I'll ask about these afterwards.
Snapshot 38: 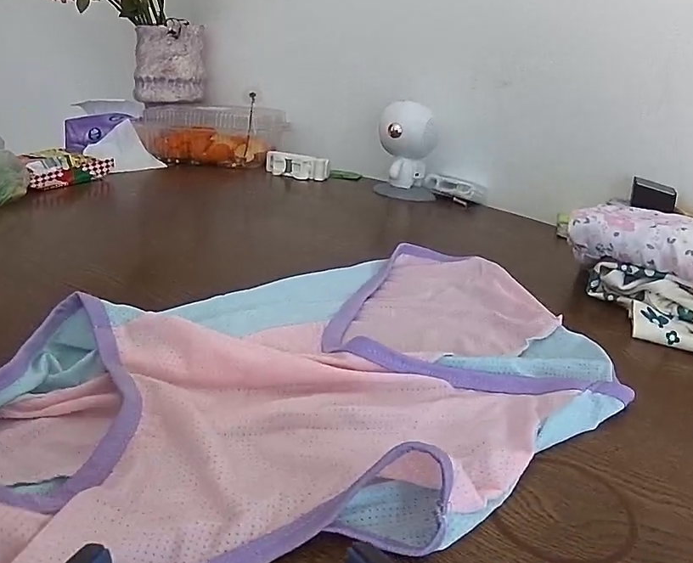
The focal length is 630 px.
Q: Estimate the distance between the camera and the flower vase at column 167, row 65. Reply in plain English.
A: Estimated at 42.1 inches.
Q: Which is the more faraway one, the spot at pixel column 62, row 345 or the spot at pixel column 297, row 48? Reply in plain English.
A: The spot at pixel column 297, row 48 is farther.
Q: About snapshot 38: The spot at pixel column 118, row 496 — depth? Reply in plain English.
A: Roughly 9.3 inches from the viewpoint.
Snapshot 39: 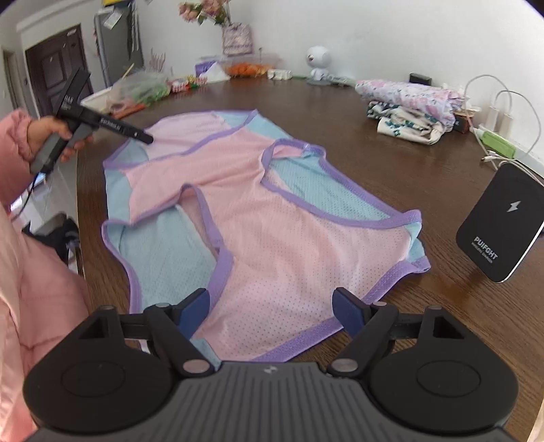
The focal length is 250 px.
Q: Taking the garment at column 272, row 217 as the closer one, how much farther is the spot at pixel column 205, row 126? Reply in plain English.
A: The spot at pixel column 205, row 126 is farther by 8.0 inches.
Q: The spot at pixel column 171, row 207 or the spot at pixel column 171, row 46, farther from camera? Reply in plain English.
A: The more distant is the spot at pixel column 171, row 46.
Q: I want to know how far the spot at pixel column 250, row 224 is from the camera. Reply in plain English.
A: It's roughly 9.0 inches from the lens.
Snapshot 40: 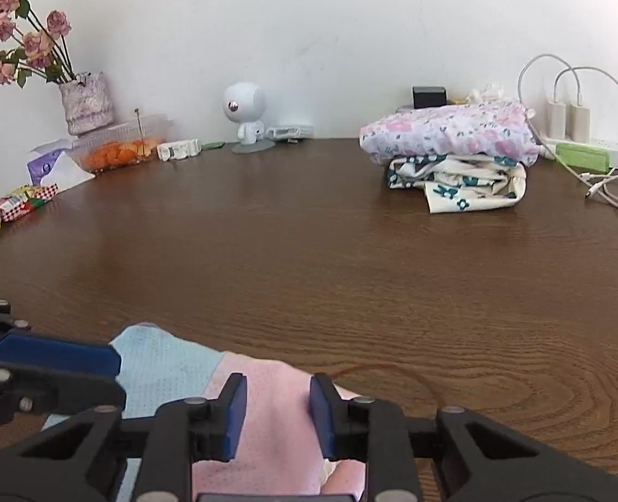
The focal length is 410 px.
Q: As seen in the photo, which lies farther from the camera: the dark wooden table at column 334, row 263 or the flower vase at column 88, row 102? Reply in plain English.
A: The farther one is the flower vase.
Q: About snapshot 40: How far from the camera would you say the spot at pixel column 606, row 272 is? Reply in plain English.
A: 10.8 inches or so.
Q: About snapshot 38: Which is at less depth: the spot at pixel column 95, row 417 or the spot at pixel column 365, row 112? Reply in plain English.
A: Closer: the spot at pixel column 95, row 417
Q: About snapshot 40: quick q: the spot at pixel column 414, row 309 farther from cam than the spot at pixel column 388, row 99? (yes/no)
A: No.
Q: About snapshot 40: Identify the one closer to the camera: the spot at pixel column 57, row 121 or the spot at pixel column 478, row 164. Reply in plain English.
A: It's the spot at pixel column 478, row 164.
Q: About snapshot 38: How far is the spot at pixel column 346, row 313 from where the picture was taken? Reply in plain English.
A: It's about 17.4 inches away.
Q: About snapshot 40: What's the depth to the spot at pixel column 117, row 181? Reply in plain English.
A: Depth: 28.6 inches.
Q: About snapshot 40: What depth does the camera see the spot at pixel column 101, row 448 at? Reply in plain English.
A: It's roughly 2.6 inches from the lens.
